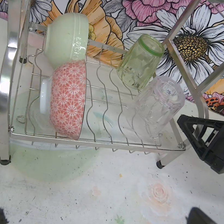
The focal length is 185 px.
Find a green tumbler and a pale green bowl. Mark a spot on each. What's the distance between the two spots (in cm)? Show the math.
Green tumbler: pixel (140, 61), depth ≈ 39.2 cm
Pale green bowl: pixel (66, 39), depth ≈ 26.4 cm
Difference in the image plane ≈ 13.6 cm
Depth difference = 39.2 - 26.4 = 12.8 cm
Total distance = sqrt(difference in the image plane^2 + depth difference^2) = sqrt(13.6^2 + 12.8^2) = 18.7 cm
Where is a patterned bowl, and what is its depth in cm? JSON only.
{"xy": [69, 99], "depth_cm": 23.3}
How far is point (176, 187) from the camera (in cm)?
39.3
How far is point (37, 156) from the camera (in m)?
0.32
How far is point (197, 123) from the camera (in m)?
0.31
